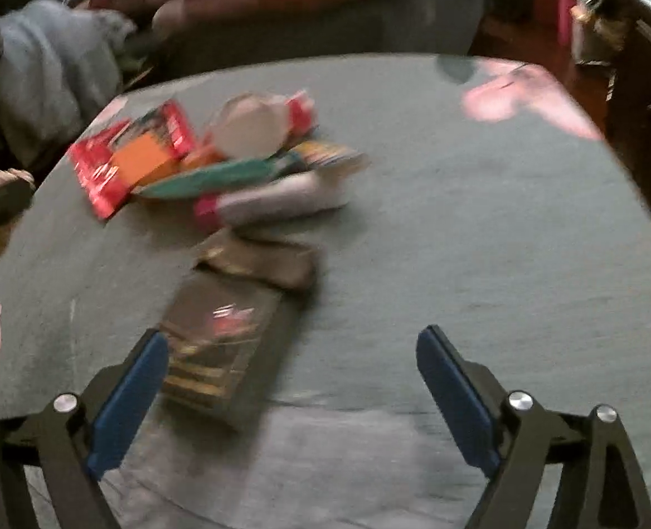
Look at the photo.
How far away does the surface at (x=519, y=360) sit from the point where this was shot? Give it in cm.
13.5
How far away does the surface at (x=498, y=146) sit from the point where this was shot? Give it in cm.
21.8
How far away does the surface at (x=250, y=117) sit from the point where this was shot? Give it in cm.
19.6
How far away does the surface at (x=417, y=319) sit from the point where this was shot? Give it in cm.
15.5
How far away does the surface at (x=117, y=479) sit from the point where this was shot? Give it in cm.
11.9
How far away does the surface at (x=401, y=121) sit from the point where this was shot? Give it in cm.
24.6
